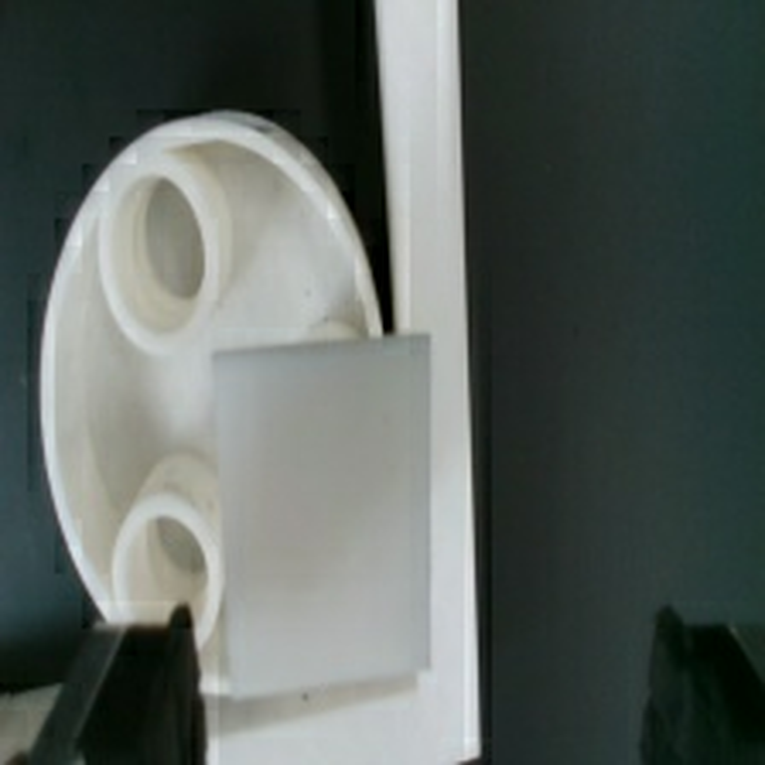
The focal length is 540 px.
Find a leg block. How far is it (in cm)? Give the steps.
Location: (326, 513)
Edges: (223, 519), (428, 511)
Size in the image = √((428 − 223)² + (519 − 511)²) = 205 px
Real size ≈ 3.4 cm
Distance from the camera = focal length × real size ÷ size in the image = 540 × 3.4 ÷ 205 = 9.0 cm
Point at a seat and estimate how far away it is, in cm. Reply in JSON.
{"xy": [155, 343], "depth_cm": 15.5}
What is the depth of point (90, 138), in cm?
17.1
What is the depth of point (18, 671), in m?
0.201
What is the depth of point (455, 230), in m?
0.154
